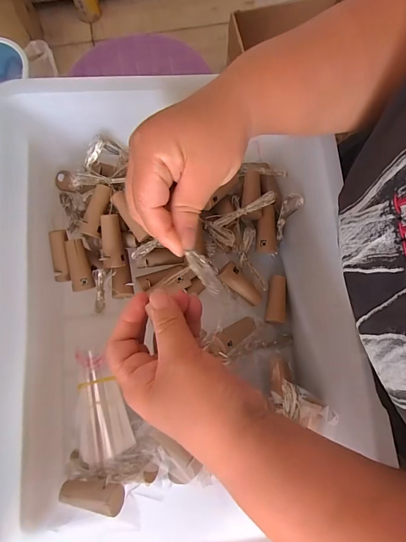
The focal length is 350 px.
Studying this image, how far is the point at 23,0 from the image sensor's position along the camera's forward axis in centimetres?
85.5

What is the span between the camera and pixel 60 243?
1.094 ft

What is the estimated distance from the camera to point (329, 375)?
0.294 metres

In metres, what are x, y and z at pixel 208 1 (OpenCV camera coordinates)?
(0.017, -0.770, 0.992)

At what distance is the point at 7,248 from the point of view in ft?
1.084

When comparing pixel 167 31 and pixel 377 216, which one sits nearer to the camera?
pixel 377 216

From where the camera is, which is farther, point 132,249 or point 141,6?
point 141,6

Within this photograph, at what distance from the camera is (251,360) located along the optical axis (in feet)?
1.164

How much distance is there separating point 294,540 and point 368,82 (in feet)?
0.973

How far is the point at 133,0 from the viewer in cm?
98.4

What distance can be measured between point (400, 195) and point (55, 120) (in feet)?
0.942

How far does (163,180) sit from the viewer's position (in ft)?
0.711

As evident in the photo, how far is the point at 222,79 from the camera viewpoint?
0.226m

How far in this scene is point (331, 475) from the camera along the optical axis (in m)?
0.196

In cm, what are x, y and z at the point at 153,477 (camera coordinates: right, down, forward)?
(-4.2, 17.6, 29.5)

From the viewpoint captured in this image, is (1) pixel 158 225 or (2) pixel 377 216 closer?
(2) pixel 377 216

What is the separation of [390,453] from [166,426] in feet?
0.493

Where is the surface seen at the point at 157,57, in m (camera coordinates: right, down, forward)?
(-0.084, -0.395, 0.643)

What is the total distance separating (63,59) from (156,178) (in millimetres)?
974

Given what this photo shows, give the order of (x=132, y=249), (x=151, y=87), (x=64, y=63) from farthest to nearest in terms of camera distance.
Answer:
(x=64, y=63) → (x=132, y=249) → (x=151, y=87)

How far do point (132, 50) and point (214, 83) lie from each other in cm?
52.0

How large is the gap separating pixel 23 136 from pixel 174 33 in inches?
34.46

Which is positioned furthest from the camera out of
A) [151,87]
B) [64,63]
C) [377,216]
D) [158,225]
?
[64,63]
